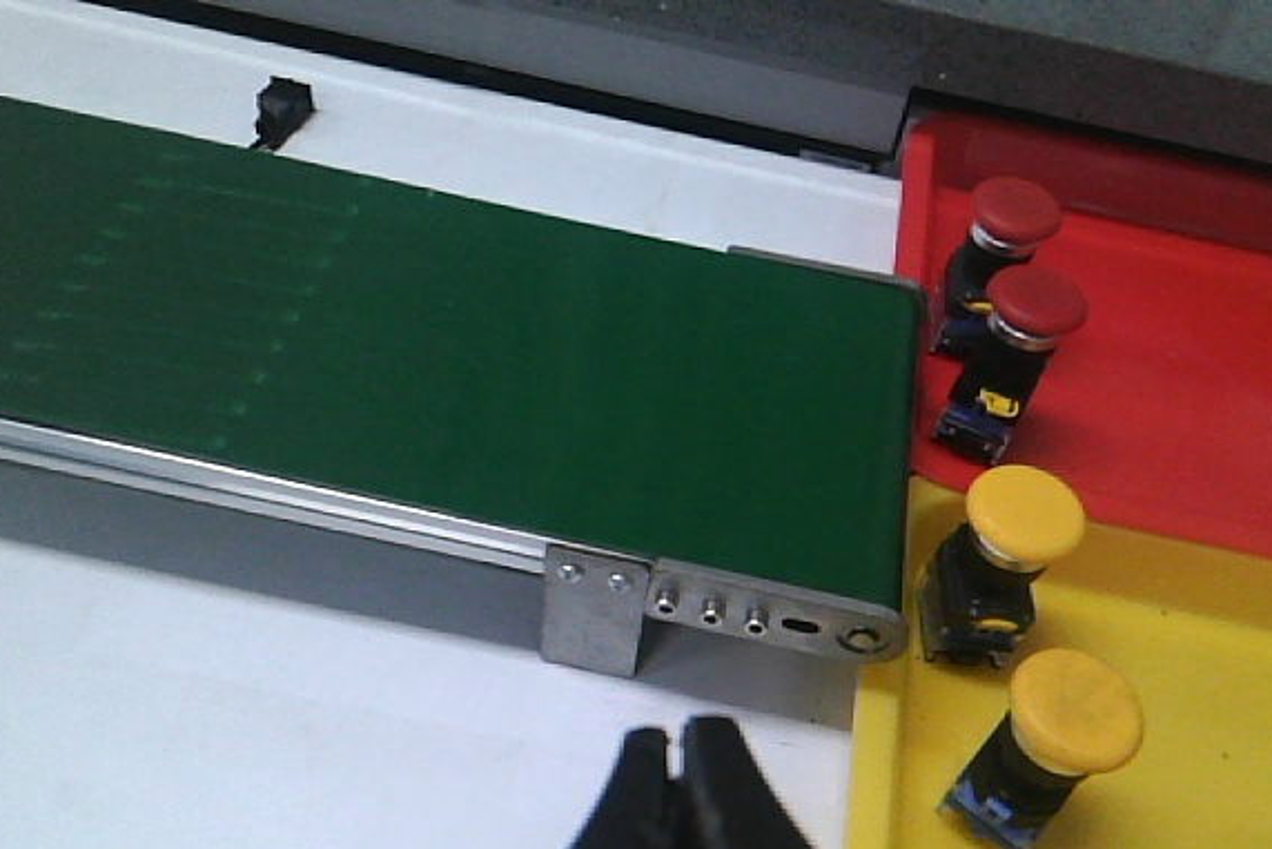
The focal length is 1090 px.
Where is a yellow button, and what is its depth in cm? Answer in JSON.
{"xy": [1077, 723], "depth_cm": 30.2}
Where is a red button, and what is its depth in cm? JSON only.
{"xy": [1039, 301], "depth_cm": 40.6}
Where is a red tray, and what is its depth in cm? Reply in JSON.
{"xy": [1217, 411], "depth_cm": 49.1}
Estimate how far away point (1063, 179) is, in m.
0.559
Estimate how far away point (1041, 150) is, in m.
0.551
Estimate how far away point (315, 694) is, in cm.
36.7
